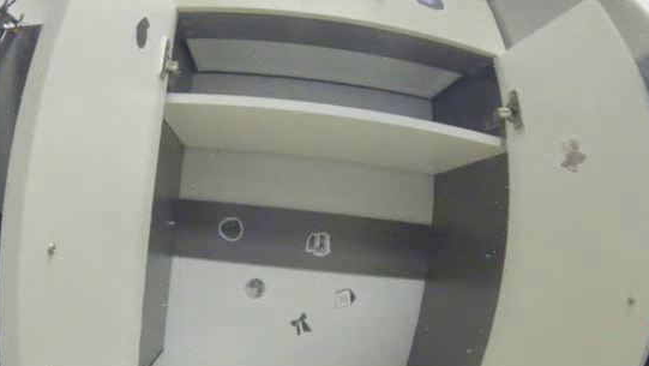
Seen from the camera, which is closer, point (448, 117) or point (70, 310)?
point (70, 310)

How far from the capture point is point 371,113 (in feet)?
1.661

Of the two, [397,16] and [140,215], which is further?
[397,16]

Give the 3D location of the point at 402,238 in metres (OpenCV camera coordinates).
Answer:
(0.158, 0.115, 0.745)

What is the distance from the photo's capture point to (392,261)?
73.4 centimetres

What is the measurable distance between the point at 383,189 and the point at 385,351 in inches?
14.14

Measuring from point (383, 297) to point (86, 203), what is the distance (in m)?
0.609

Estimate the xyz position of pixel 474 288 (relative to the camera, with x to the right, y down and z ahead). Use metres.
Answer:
(0.248, 0.167, 0.554)

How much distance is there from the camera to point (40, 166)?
17.5 centimetres

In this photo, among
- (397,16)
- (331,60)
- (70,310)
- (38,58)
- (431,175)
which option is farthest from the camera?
(431,175)

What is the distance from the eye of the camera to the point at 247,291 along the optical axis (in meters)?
0.687

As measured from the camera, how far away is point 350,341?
0.698m

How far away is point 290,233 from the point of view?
71.6 cm

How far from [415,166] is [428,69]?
0.206 m

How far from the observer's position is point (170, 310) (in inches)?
25.95

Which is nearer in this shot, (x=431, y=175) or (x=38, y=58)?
(x=38, y=58)

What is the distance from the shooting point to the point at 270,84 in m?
0.763

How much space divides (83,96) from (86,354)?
0.237m

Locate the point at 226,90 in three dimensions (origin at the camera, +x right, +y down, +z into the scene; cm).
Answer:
(-18.8, -21.9, 75.3)

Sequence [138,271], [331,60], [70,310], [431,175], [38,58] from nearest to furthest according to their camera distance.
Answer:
1. [38,58]
2. [70,310]
3. [138,271]
4. [331,60]
5. [431,175]

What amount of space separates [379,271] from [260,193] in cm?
28.5

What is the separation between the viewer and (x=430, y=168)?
28.73 inches

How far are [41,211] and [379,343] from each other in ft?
2.261
